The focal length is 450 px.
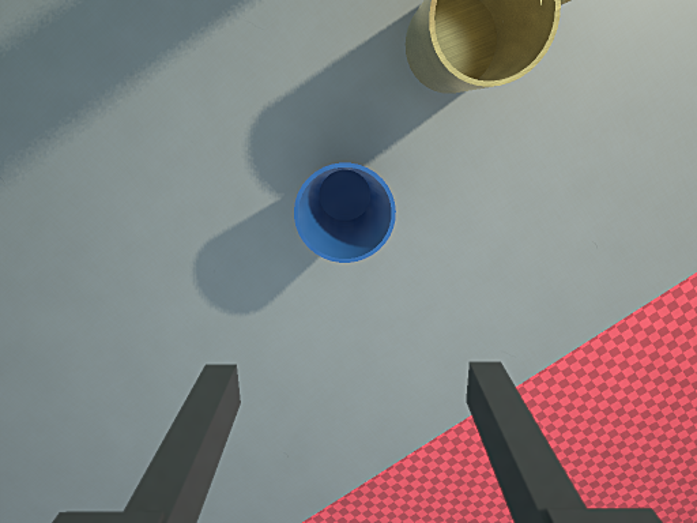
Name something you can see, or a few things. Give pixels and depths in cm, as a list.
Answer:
- mug [478, 41]: 35.2 cm
- cup [345, 213]: 39.4 cm

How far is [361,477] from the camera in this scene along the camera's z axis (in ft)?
1.608

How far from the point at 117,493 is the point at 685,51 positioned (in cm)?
68.3

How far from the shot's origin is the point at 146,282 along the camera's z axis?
0.417 metres

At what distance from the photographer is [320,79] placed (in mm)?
364

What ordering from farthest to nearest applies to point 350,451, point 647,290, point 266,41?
point 350,451 → point 647,290 → point 266,41

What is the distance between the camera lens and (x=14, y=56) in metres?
0.357

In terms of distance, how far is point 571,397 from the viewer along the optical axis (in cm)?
118.1

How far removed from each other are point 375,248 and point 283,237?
0.365 ft

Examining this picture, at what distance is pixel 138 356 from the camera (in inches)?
17.38

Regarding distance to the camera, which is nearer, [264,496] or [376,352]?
[376,352]

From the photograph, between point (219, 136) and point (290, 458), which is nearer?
point (219, 136)

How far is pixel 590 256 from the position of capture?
0.413m

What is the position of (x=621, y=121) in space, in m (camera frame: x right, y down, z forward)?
(0.227, -0.116, 0.376)

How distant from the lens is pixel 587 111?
37.3 centimetres

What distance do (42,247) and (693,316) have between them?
1334mm

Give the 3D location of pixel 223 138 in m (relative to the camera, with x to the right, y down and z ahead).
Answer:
(-0.104, -0.103, 0.378)

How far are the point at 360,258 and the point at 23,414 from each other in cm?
39.8
